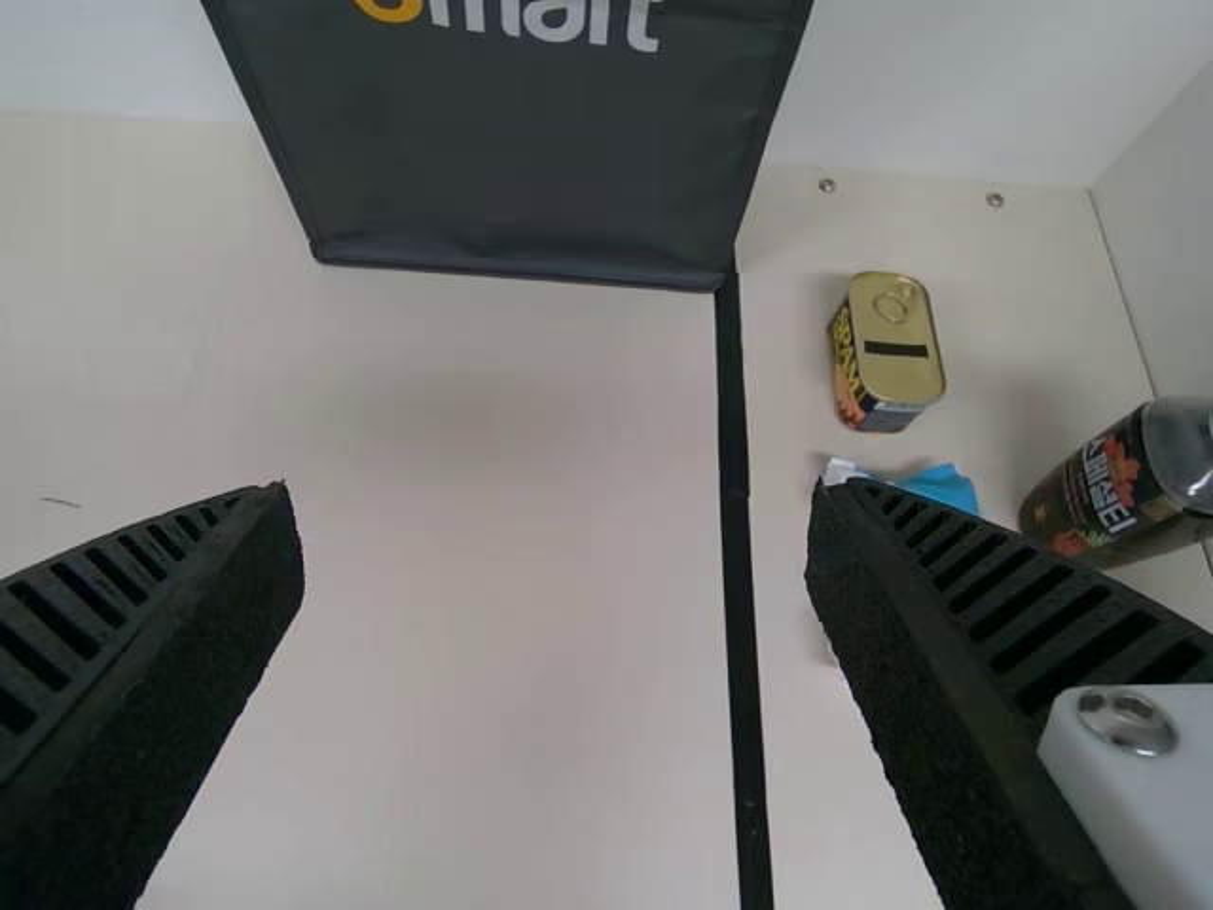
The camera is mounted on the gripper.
Someone directly in front of the camera, looking back at it, wants to face the bottle located at [1130, 497]. Should they turn left or right?

Left

After trading the spots of the black strip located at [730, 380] and the bottle located at [1130, 497], which way would the bottle located at [1130, 497] have moved in the picture, left or right?

Left

